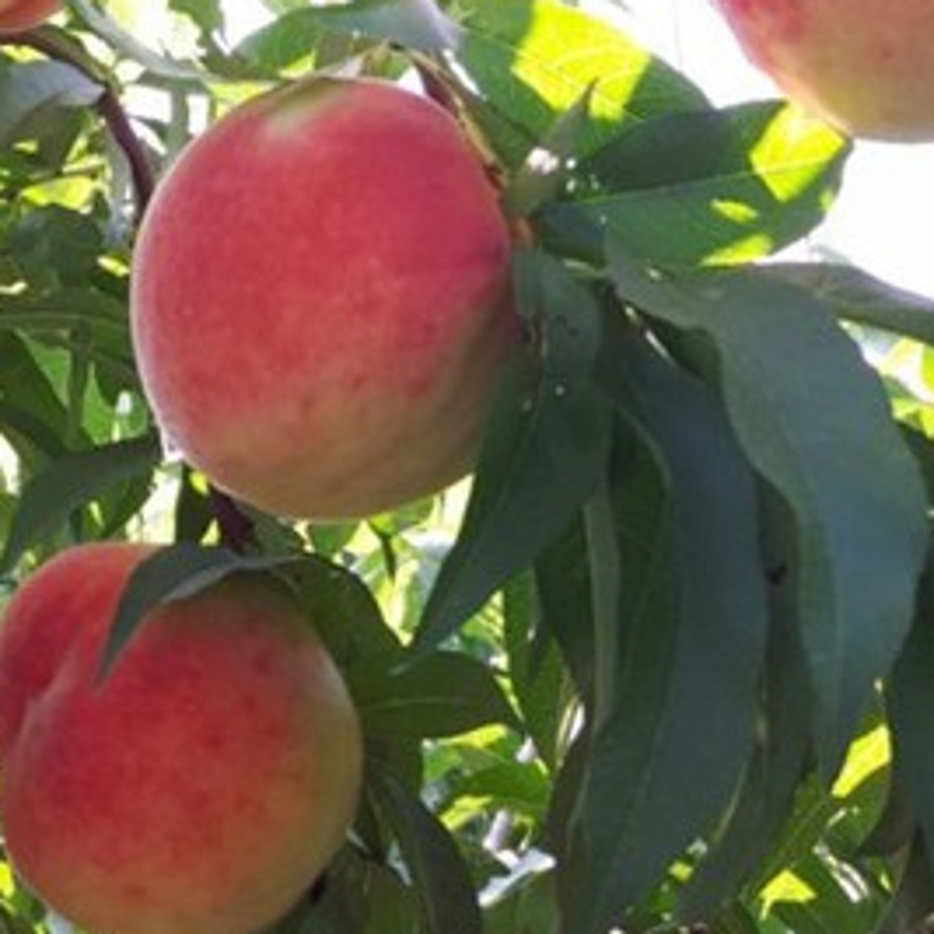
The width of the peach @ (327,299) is 7.5 centimetres.
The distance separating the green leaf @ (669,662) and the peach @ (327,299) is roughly 9.7 centimetres.
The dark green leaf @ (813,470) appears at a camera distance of 70.0 centimetres.
